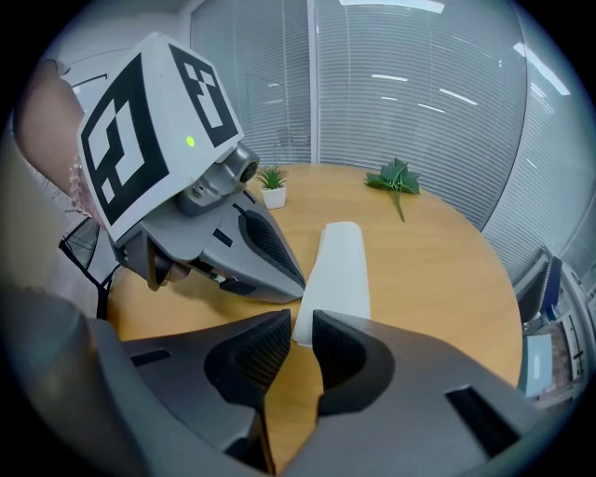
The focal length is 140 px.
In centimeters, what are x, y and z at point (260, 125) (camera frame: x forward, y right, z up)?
(82.1, -27.5, 81.2)

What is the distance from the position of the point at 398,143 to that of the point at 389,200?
491mm

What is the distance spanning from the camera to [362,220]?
0.933ft

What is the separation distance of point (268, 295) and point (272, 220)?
0.081 meters

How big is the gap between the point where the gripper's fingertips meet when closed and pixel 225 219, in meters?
0.087

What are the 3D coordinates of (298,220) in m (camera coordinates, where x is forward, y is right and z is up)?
(0.288, -0.001, 0.039)

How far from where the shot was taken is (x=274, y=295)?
0.127 metres

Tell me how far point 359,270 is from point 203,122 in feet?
0.617

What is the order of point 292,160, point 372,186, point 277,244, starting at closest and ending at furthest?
point 277,244 < point 372,186 < point 292,160

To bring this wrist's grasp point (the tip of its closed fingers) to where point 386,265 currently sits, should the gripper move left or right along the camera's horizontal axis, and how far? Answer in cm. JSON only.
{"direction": "right", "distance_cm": 14.2}

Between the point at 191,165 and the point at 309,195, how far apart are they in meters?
0.351

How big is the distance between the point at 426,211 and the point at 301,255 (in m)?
0.405

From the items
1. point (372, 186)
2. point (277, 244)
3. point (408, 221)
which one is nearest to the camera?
point (277, 244)

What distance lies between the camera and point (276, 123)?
77.1 centimetres

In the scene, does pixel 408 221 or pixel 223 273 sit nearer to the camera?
pixel 223 273

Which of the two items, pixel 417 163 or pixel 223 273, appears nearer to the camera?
pixel 223 273

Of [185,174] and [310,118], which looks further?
[310,118]

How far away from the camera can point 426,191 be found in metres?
0.461

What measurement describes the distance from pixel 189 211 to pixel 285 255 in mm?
97

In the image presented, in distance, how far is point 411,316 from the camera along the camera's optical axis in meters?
0.131

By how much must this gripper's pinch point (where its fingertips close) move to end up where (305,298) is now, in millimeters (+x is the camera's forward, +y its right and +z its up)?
(25, 14, -5)

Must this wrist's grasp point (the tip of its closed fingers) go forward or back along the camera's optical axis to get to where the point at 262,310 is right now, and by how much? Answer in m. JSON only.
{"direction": "forward", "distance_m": 0.042}

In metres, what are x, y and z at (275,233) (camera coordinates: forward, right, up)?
(0.150, -0.026, 0.006)

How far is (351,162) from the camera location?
28.75 inches

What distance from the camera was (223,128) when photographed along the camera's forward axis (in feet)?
0.278

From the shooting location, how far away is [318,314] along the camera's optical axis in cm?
8.0

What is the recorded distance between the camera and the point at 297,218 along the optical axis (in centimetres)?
29.4
